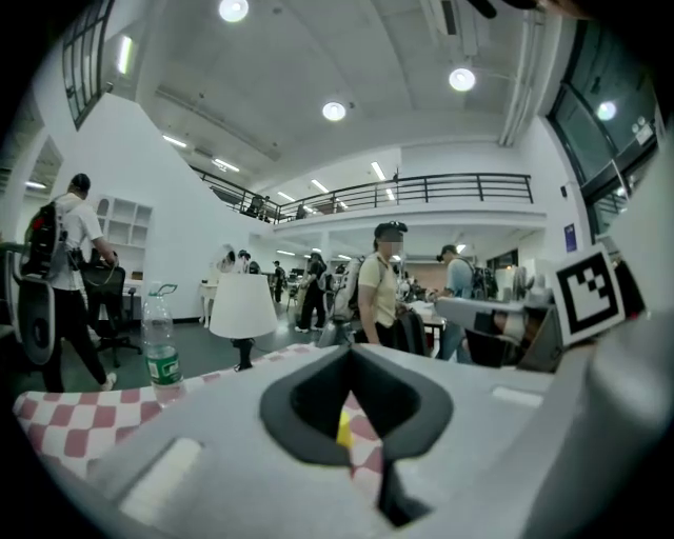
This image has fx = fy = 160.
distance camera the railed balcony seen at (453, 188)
Roughly 275 cm.

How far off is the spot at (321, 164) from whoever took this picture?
The spot at (321, 164) sits about 424 cm away.

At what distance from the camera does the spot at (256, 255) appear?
I'd estimate 516 cm.

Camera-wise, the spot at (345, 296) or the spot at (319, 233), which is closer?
The spot at (345, 296) is closest.

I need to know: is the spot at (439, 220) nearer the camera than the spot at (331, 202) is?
yes

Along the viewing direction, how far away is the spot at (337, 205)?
It's roughly 423 cm from the lens.

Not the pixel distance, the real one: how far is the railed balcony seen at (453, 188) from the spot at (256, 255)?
Best guess: 604 cm.

